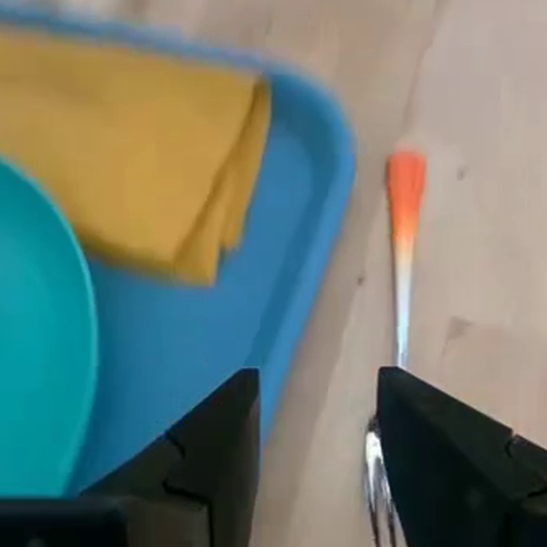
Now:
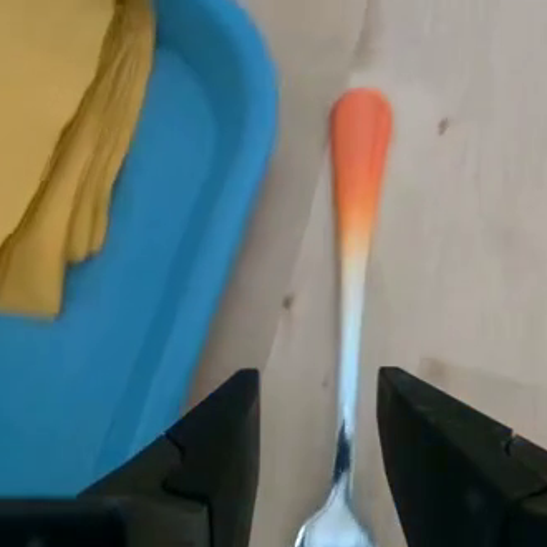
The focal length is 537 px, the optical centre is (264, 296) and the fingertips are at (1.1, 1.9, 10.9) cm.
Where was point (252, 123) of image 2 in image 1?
[339, 167]
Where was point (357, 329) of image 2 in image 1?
[407, 300]
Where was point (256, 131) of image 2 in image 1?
[343, 175]
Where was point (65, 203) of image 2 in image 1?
[220, 213]
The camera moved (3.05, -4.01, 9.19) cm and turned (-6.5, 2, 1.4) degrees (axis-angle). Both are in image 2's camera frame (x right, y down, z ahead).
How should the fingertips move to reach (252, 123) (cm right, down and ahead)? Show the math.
In image 1: (339, 167)
Lens distortion: small
Corrected for the turn = (339, 167) rotated by (6.5, -2, -1.4) degrees = (318, 100)
Disparity in x = 318 − 252 = 66 px
Pixels from centre = 318 − 264 = 54 px
Depth = (focal length × move right − pixels from centre × move ahead) ÷ disparity = (537 × 3.05 − 54 × 9.19) ÷ 66 = (1637.85 − 496.26) ÷ 66 = 1141.59 ÷ 66 = 17.3 cm
Right of the camera = (x − centre x) × depth ÷ focal length = (252 − 264) × 17.3 ÷ 537 = -0.4 cm
Down from the camera = (y − centre y) × depth ÷ focal length = (123 − 296) × 17.3 ÷ 537 = -5.6 cm
Offset = (right, down, depth) − fingertips = (-0.4, -5.6, 17.3) − (1.1, 1.9, 10.9) = (-1.5, -7.5, 6.4) cm
If I closed now, would that point be between the fingertips? no
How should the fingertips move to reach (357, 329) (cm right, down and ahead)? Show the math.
In image 1: (407, 300)
Lens distortion: small
Corrected for the turn = (407, 300) rotated by (6.5, -2, -1.4) degrees = (387, 236)
Disparity in y = 236 − 329 = -93 px
Pixels from centre = 236 − 296 = -60 px
Depth = (focal length × move down − pixels from centre × move ahead) ÷ disparity = (537 × (-4.01) − (-60) × 9.19) ÷ (-93) = (-2153.37 − (-551.4)) ÷ (-93) = -1601.97 ÷ (-93) = 17.2 cm
Right of the camera = (x − centre x) × depth ÷ focal length = (357 − 264) × 17.2 ÷ 537 = 3.0 cm
Down from the camera = (y − centre y) × depth ÷ focal length = (329 − 296) × 17.2 ÷ 537 = 1.1 cm
Offset = (right, down, depth) − fingertips = (3.0, 1.1, 17.2) − (1.1, 1.9, 10.9) = (1.9, -0.8, 6.3) cm
If I closed now, would that point be between the fingertips? no
